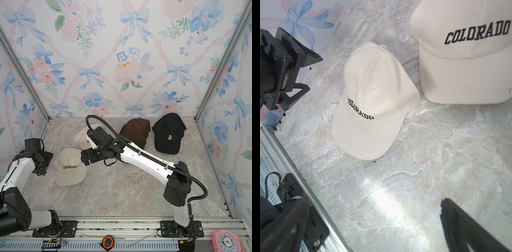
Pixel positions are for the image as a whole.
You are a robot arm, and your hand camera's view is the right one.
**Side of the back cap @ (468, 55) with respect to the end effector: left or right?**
Right

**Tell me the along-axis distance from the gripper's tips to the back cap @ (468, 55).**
About 20.7 cm

